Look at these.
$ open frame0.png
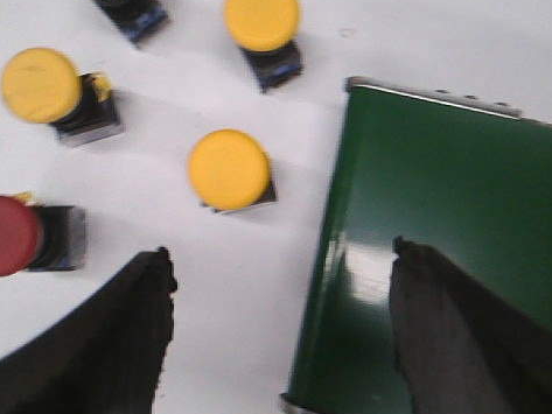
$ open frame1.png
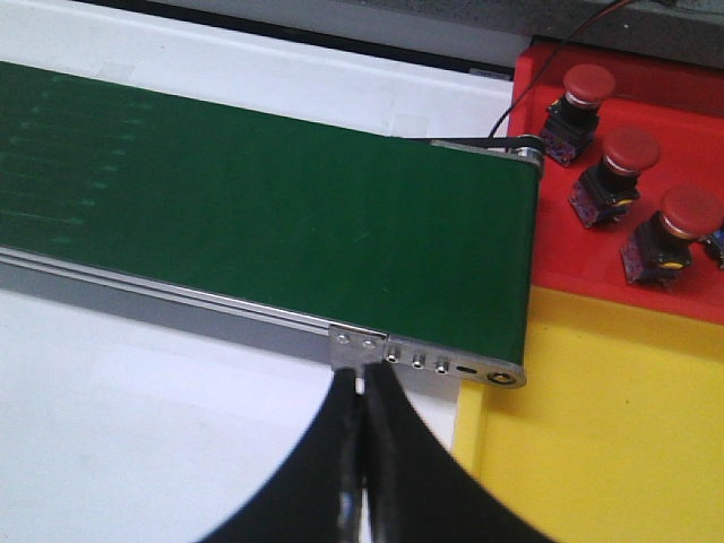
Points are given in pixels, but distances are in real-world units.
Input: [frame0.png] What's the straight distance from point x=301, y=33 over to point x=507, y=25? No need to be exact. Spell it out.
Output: Twelve centimetres
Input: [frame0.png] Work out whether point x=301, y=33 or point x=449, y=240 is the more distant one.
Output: Point x=301, y=33
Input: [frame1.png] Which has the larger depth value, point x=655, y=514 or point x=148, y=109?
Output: Point x=148, y=109
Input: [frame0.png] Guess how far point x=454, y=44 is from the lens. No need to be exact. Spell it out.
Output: Thirty-four centimetres
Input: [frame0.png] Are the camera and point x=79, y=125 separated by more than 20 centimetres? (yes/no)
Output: Yes
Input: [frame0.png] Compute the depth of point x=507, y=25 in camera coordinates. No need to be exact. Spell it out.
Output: Thirty-four centimetres
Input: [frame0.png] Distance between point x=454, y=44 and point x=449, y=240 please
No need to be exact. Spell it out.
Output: Fourteen centimetres
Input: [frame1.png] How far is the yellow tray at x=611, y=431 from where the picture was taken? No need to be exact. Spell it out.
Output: Thirty-six centimetres
